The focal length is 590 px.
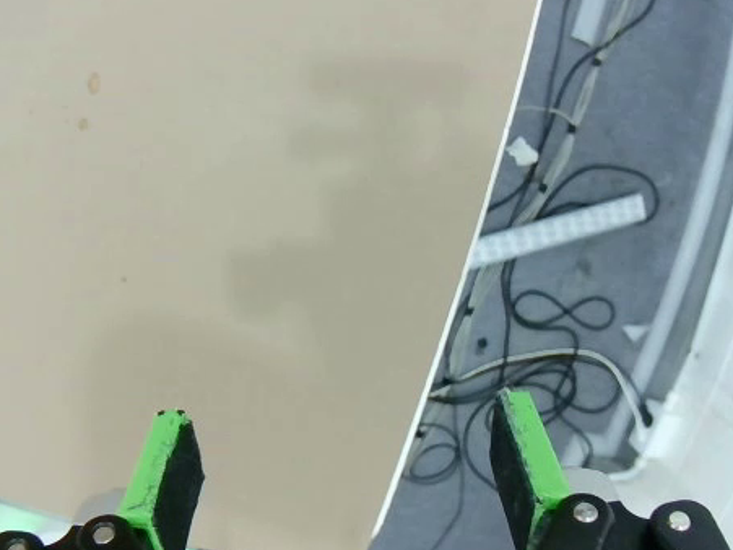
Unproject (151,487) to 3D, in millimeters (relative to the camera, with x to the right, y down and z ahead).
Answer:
(-44, 43, 109)

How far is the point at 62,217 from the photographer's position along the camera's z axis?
30.2 cm

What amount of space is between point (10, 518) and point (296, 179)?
0.456 meters

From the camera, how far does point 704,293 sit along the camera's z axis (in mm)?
1424

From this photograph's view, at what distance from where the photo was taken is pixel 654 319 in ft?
4.787

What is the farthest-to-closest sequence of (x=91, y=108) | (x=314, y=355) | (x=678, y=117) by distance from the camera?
(x=678, y=117) → (x=314, y=355) → (x=91, y=108)

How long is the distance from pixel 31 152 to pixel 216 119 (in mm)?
109

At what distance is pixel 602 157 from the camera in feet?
4.301

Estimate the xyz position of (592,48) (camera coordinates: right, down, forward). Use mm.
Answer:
(527, -524, 1230)

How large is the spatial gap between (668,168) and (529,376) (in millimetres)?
641

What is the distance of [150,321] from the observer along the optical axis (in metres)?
0.328

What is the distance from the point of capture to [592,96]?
1266mm

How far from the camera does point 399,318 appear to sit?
350 millimetres

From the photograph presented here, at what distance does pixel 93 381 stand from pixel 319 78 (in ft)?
0.739

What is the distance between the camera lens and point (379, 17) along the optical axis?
0.295 m

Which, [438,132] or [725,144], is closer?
[438,132]

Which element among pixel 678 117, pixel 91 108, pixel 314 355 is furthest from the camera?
pixel 678 117

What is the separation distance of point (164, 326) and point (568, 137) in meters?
1.175

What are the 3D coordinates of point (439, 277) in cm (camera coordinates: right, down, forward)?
(4.3, 0.1, 34.6)

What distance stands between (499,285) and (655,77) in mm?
649

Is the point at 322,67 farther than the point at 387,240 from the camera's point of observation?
No

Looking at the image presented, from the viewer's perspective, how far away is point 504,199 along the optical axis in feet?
4.301

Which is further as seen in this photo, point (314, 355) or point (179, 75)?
point (314, 355)
